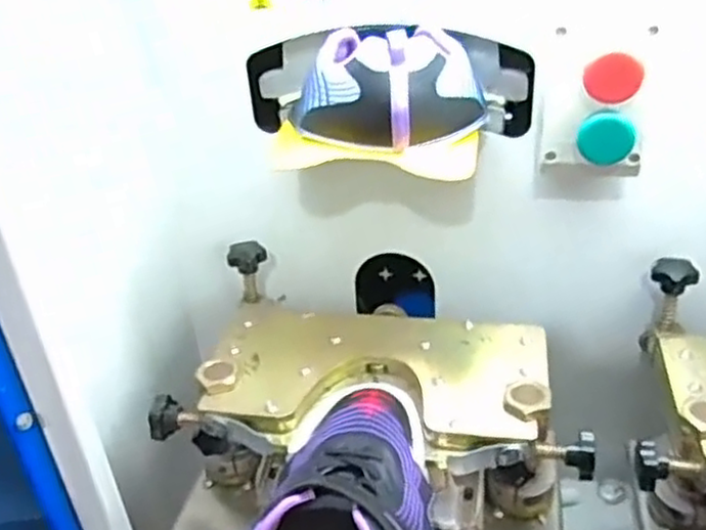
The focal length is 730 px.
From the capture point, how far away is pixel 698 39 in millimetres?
541

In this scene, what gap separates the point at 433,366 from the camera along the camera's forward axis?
617 millimetres

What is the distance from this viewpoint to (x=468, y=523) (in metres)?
0.591

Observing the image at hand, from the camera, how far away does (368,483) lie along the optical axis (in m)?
0.499

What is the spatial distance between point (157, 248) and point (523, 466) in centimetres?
38.1

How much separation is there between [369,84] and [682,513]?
0.407m

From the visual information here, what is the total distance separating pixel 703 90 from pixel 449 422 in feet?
1.070

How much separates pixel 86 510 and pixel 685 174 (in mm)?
558

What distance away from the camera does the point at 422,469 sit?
54.8 cm

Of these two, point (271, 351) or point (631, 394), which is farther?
point (631, 394)

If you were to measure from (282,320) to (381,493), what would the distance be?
22.8 centimetres

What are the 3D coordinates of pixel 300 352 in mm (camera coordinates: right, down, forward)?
(-46, 77, 640)

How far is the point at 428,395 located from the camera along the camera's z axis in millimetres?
581

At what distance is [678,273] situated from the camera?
0.609 m

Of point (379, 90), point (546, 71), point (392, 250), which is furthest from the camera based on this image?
point (392, 250)

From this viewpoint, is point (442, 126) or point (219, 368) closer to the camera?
point (442, 126)

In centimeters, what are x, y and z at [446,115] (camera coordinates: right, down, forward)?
(6.7, -10.8, 52.4)

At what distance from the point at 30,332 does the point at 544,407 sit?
1.213ft

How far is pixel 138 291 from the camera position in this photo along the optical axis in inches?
26.05

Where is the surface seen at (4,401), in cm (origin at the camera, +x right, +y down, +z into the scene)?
(-23.3, 9.1, 48.9)

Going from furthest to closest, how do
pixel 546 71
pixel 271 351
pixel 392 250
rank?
pixel 392 250 → pixel 271 351 → pixel 546 71

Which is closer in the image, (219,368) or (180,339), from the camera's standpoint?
(219,368)

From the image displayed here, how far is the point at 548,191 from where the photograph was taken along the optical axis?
622 millimetres
